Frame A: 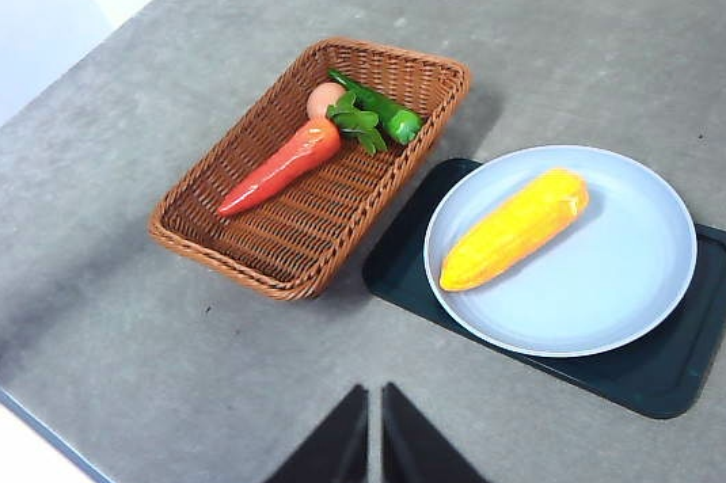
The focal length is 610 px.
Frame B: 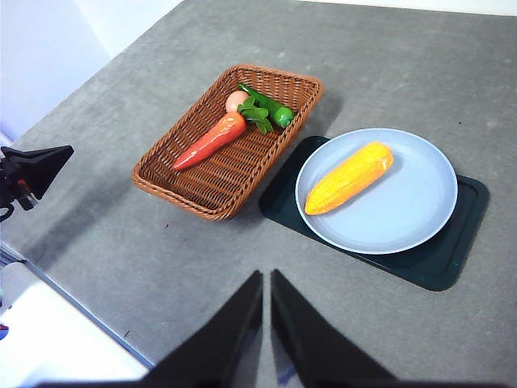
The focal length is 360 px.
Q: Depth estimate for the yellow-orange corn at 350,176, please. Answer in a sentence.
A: The depth of the yellow-orange corn at 350,176 is 46.1 cm.
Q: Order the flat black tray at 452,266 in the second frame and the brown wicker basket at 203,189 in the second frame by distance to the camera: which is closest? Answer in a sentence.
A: Looking at the flat black tray at 452,266 in the second frame and the brown wicker basket at 203,189 in the second frame, what sits nearer the lens is the flat black tray.
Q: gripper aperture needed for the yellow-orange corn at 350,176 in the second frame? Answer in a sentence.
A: To fit around the yellow-orange corn at 350,176 in the second frame, the fingers should spread 4.4 cm.
